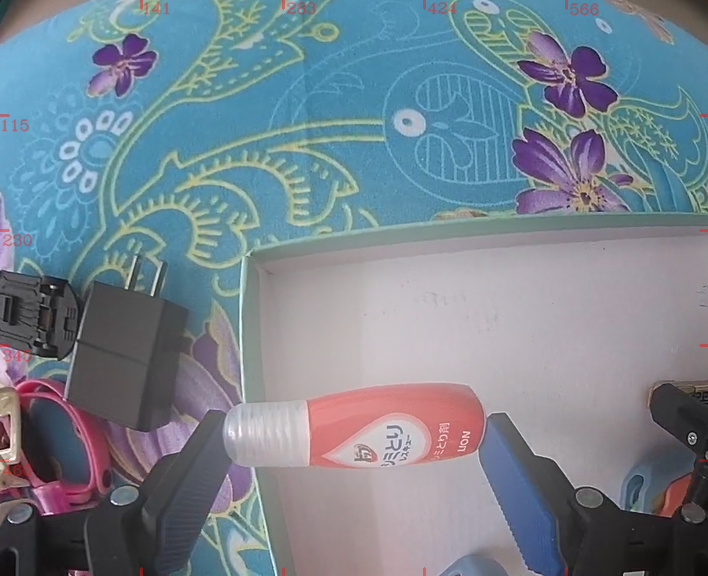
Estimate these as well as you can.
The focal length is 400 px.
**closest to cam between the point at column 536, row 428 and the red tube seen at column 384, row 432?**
The red tube seen at column 384, row 432 is closer.

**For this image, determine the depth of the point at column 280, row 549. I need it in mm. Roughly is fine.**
Estimated at 118 mm.

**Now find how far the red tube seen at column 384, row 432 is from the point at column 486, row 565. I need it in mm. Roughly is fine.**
Around 91 mm.

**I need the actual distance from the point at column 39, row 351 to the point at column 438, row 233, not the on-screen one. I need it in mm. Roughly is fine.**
169 mm or so.

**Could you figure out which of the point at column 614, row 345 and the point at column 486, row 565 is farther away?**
Looks like the point at column 614, row 345.

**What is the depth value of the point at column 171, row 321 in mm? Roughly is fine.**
It's 139 mm away.

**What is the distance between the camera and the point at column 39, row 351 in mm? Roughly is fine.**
Approximately 125 mm.

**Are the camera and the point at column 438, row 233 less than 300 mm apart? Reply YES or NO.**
YES

